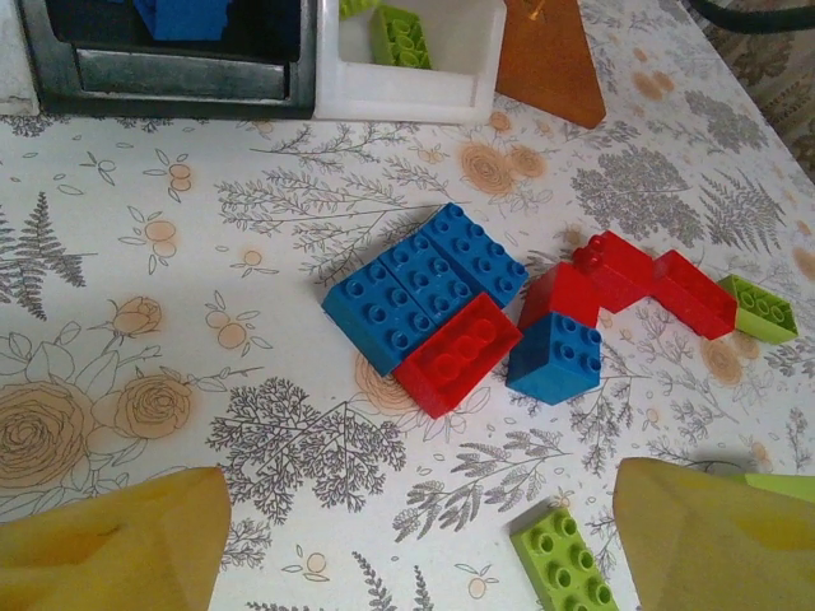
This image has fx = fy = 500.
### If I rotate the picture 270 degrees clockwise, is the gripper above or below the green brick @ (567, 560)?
Below.

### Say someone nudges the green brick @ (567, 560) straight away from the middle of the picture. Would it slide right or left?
Right.

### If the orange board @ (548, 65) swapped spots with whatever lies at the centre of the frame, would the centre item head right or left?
Right.

